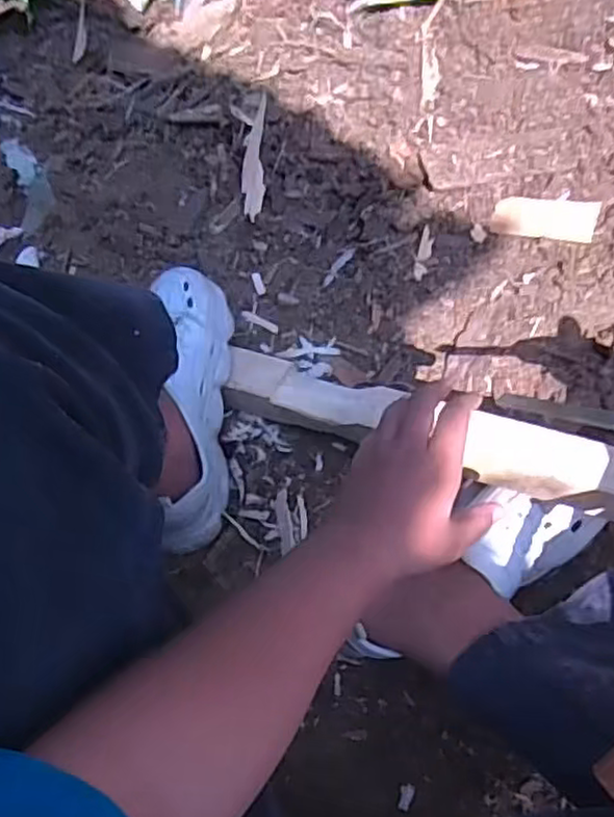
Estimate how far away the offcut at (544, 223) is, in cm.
71.9
